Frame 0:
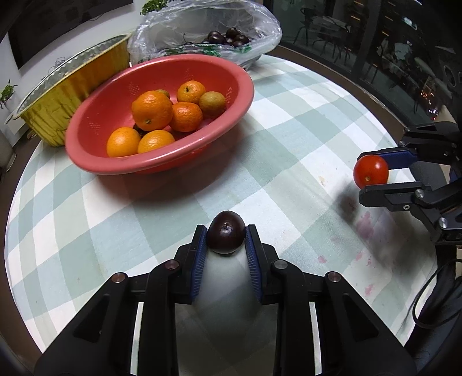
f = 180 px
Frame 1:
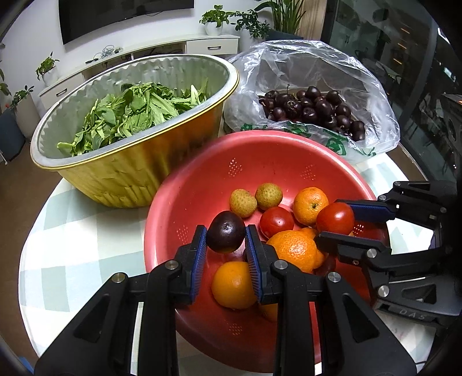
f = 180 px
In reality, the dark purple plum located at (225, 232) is 0.9in wide.
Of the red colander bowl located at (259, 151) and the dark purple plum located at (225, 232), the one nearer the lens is the dark purple plum.
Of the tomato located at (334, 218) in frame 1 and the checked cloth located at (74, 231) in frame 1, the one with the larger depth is the checked cloth.
